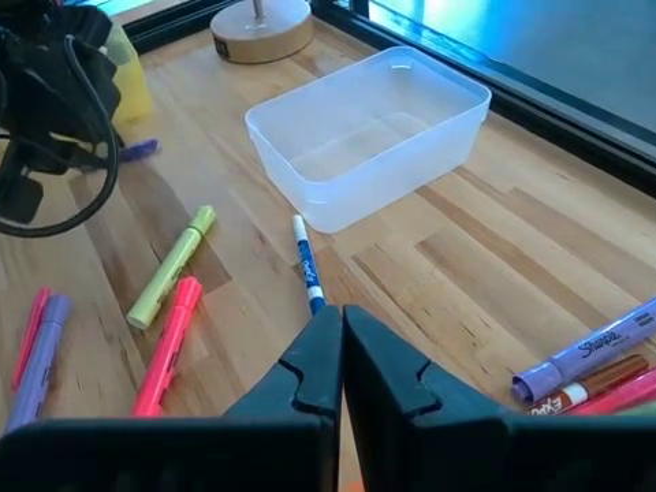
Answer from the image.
Give me the depth of the surface at (459, 320). Measure in cm.
=> 31.8 cm
Depth estimate for the surface at (447, 335), please. Measure in cm.
=> 31.1 cm
I need the actual distance from the surface at (584, 40) to the surface at (640, 151), not the on-screen one. Measure in cm.
=> 231.5 cm
